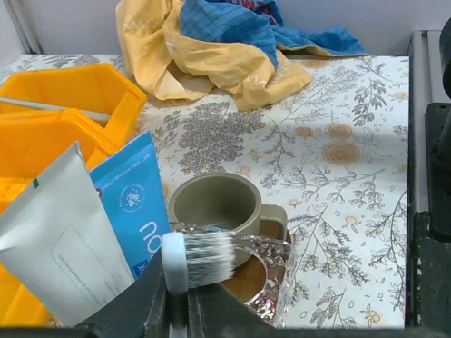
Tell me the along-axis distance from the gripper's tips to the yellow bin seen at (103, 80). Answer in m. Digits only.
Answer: 0.363
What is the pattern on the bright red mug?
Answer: The mug is not red; it is a plain greyish-beige.
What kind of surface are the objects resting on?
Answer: The objects rest on a pale surface decorated with a floral and branch pattern.
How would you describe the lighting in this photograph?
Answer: The scene is brightly and fairly evenly lit.
